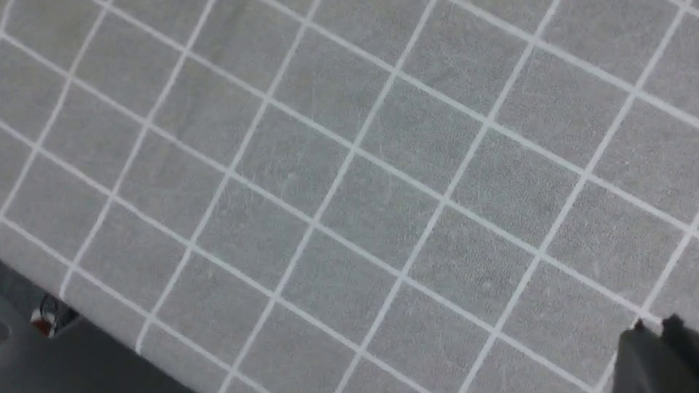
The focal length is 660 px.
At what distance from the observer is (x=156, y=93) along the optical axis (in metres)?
0.34

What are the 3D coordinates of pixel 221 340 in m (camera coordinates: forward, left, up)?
(0.331, 0.063, -0.071)

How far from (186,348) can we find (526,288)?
6.70 inches

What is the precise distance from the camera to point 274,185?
0.33m

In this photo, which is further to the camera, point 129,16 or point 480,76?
point 129,16

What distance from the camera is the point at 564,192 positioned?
287 millimetres

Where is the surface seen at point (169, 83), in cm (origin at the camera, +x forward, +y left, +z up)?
(34.2, 9.0, 5.6)

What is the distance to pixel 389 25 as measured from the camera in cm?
31.1

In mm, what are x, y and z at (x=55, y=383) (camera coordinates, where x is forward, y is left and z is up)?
(374, 160, -103)

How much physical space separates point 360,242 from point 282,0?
4.81 inches

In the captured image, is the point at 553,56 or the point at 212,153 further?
the point at 212,153

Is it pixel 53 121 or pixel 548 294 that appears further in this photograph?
pixel 53 121

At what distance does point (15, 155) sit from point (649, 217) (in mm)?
319

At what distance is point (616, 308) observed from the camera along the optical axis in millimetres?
280

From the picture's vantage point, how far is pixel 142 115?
34.6 cm

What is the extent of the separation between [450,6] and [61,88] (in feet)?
0.67

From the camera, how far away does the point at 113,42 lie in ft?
1.15

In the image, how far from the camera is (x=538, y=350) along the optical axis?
288 millimetres

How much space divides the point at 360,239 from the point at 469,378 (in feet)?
0.27

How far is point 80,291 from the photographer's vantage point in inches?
13.90

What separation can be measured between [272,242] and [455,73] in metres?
0.12
